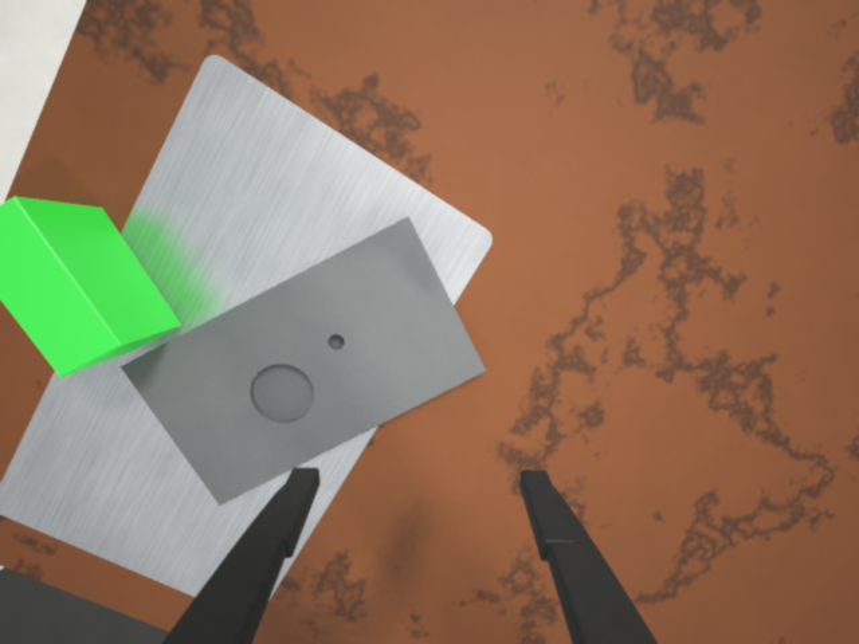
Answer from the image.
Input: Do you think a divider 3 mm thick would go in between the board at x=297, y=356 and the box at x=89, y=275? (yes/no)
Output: Yes
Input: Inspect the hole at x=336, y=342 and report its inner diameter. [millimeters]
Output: 11
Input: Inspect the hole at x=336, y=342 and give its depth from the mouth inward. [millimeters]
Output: 7
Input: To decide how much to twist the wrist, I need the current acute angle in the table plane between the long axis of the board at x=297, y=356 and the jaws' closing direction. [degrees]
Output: 27
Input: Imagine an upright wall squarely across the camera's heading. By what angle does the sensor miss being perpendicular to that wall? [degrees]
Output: 11
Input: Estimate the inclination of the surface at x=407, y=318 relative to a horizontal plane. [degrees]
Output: 0
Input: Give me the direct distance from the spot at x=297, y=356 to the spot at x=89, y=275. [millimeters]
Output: 120
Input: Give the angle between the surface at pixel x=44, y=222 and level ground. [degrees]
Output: 90
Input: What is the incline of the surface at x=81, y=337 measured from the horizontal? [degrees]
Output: 0
